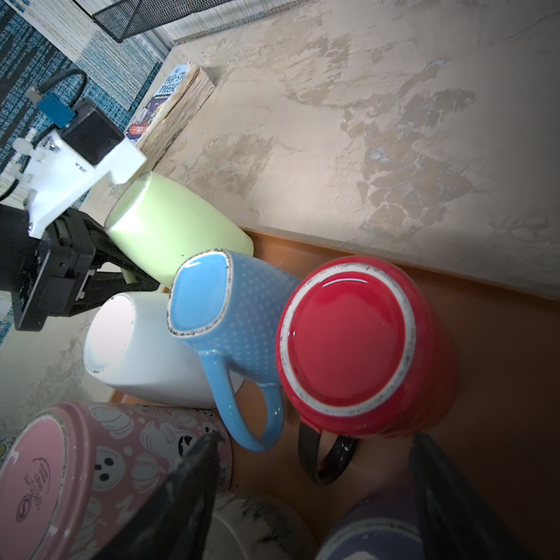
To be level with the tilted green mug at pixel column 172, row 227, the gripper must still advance 17.9 cm.
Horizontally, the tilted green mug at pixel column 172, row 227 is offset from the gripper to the left.
